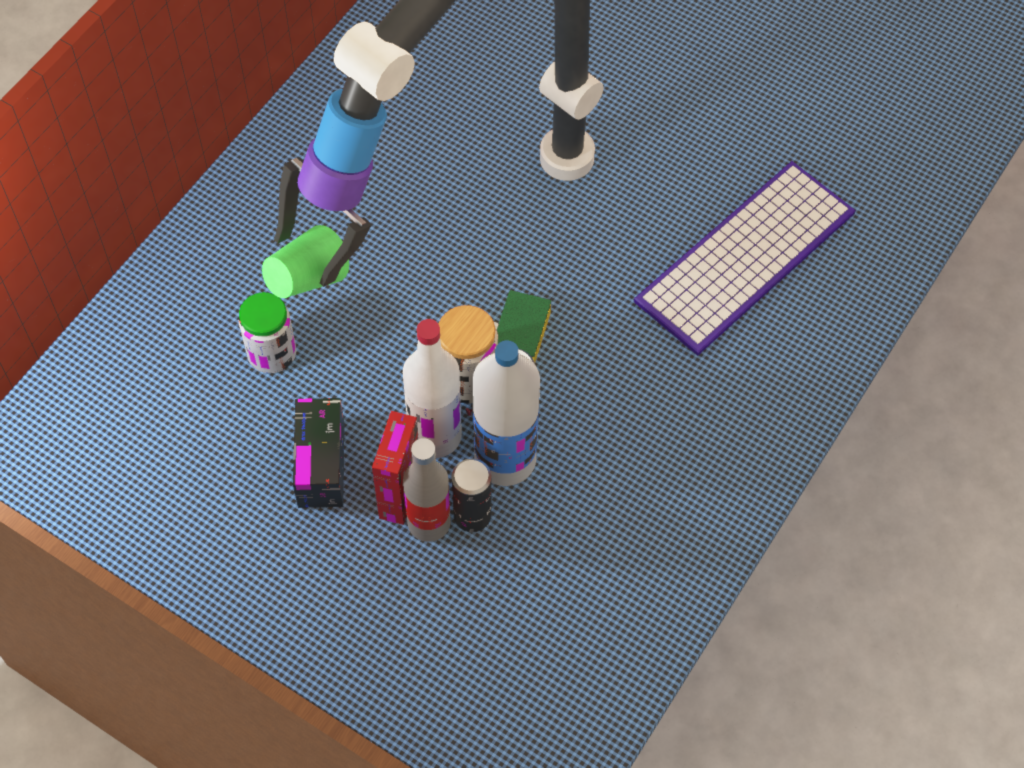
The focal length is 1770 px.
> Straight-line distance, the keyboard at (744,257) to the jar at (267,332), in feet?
2.4
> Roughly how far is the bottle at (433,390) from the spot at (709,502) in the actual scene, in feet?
1.4
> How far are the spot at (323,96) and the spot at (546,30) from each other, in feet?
1.3
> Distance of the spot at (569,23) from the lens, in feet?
8.0
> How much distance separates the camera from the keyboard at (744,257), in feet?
8.7
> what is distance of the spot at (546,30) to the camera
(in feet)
9.5
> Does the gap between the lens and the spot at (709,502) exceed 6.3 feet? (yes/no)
Yes.
